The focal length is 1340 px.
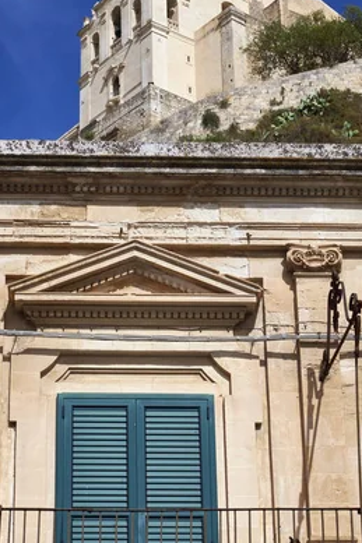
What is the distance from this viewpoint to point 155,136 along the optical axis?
60976 millimetres

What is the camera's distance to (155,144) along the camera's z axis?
42.1 ft

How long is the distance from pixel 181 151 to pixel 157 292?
1491 mm

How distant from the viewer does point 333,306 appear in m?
11.9

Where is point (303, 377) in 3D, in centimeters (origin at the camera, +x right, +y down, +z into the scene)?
(110, 95, 1203)

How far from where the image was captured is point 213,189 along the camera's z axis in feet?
42.0

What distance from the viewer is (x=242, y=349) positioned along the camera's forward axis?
12.2 m

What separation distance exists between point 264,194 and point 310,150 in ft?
2.24

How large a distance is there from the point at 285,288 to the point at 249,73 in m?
68.3

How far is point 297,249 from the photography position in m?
12.5

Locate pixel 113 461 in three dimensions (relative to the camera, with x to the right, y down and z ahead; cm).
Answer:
(-58, 165, 1166)

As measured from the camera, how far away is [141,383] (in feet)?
39.4

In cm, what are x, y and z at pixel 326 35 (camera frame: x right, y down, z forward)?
(770, -1252, 7148)

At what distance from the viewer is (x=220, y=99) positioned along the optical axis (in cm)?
5799

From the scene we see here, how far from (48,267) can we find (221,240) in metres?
1.64

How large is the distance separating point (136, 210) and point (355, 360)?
251cm

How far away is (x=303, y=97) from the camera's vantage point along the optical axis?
185ft

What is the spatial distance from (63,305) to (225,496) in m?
2.24
